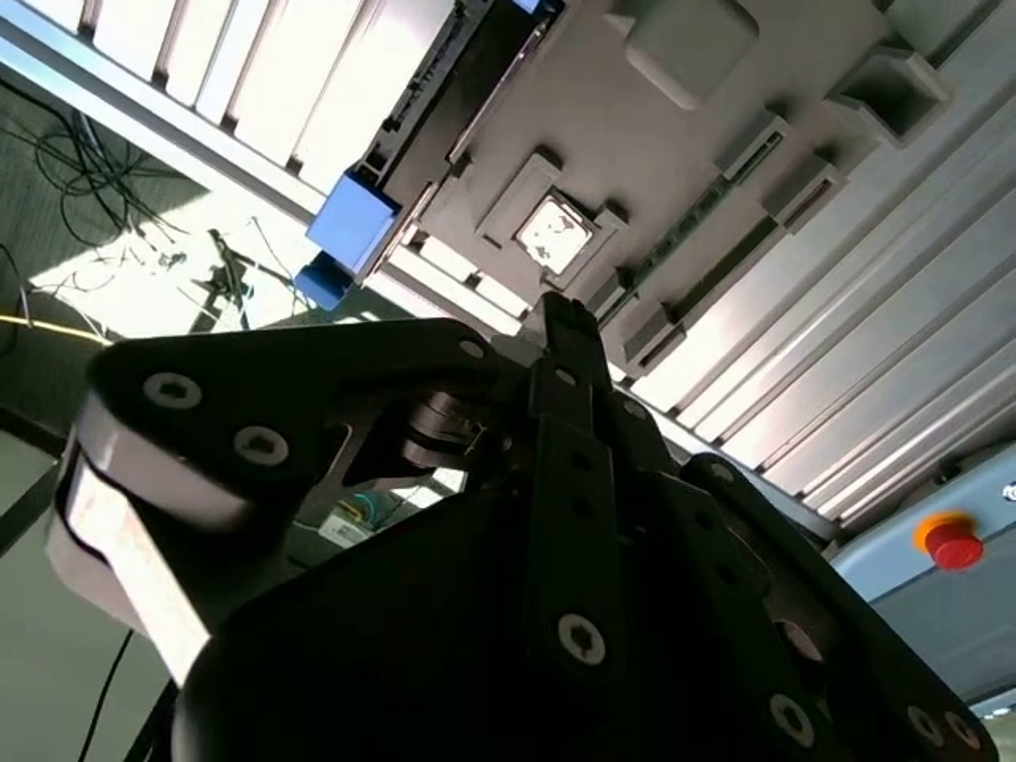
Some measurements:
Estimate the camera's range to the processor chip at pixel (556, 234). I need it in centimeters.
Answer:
34.5 cm
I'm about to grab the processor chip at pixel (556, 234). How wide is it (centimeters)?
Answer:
3.2 cm
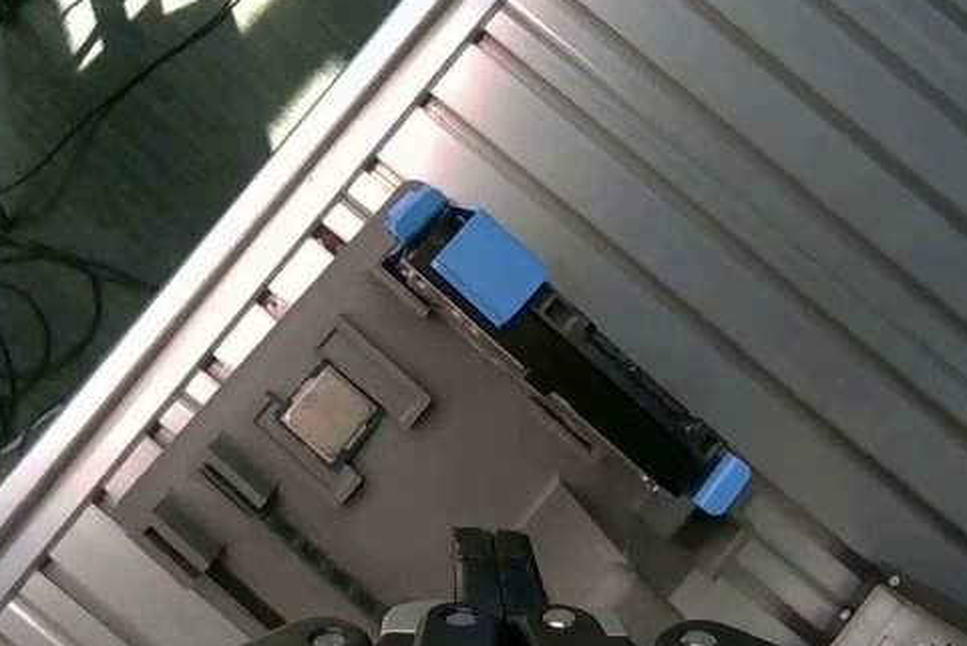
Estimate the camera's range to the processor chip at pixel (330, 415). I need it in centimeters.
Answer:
35.5 cm
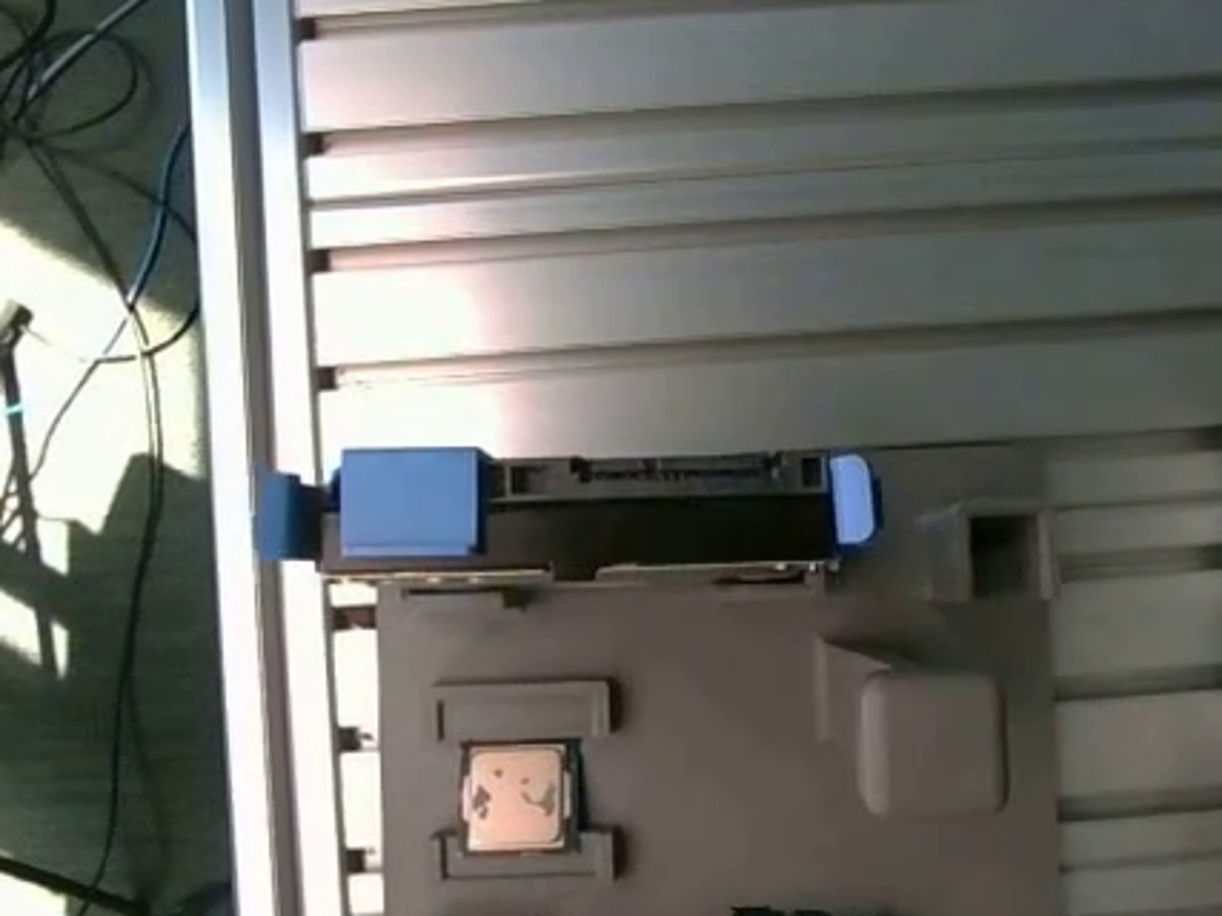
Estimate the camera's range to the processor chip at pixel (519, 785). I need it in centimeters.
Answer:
35.7 cm
